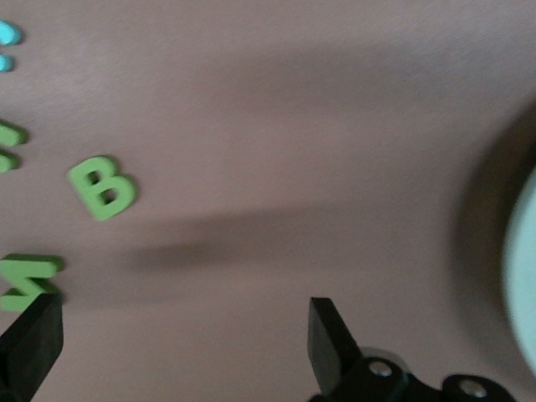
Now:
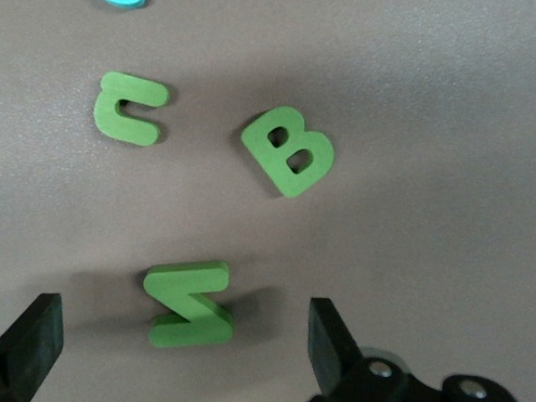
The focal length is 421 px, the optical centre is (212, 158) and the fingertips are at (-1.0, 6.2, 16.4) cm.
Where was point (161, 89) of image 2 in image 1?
[14, 133]
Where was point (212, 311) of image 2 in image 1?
[42, 289]
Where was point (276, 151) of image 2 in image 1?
[92, 187]
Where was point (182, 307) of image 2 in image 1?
[21, 285]
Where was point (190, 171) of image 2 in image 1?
[33, 192]
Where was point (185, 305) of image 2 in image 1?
[23, 284]
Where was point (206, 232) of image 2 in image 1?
[43, 235]
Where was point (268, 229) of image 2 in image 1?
[86, 238]
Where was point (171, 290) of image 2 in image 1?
[14, 273]
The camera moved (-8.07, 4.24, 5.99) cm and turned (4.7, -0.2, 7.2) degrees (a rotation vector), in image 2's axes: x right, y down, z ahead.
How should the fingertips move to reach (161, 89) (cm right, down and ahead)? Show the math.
In image 1: (14, 133)
Lens distortion: small
With the camera's turn undone = (14, 133) rotated by (-4.7, 0.2, -7.2) degrees = (16, 192)
Shift in x = 16 - 161 = -145 px
Pixels from centre = 16 - 212 = -196 px
Depth = (focal length × move right - pixels from centre × move ahead) / shift = (421 × (-8.07) - (-196) × 5.99) / (-145) = (-3397.47 - (-1174.04)) / (-145) = -2223.43 / (-145) = 15.3 cm
Right of the camera = (x - centre x) × depth / focal length = (161 - 212) × 15.3 / 421 = -1.9 cm
Down from the camera = (y - centre y) × depth / focal length = (89 - 158) × 15.3 / 421 = -2.5 cm
From the fingertips = (right, down, depth) - fingertips = (-1.9, -2.5, 15.3) - (-1.0, 6.2, 16.4) = (-0.9, -8.7, -1.1) cm
If I closed now, would that point be between the fingertips? no
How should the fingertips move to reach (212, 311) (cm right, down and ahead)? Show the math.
In image 1: (42, 289)
Lens distortion: small
With the camera's turn undone = (42, 289) rotated by (-4.7, 0.2, -7.2) degrees = (59, 349)
Shift in x = 59 - 212 = -153 px
Pixels from centre = 59 - 212 = -153 px
Depth = (focal length × move right - pixels from centre × move ahead) / shift = (421 × (-8.07) - (-153) × 5.99) / (-153) = (-3397.47 - (-916.47)) / (-153) = -2481 / (-153) = 16.2 cm
Right of the camera = (x - centre x) × depth / focal length = (212 - 212) × 16.2 / 421 = 0.0 cm
Down from the camera = (y - centre y) × depth / focal length = (311 - 158) × 16.2 / 421 = 5.9 cm
From the fingertips = (right, down, depth) - fingertips = (0.0, 5.9, 16.2) - (-1.0, 6.2, 16.4) = (1.0, -0.3, -0.2) cm
If I closed now, would that point be between the fingertips? yes
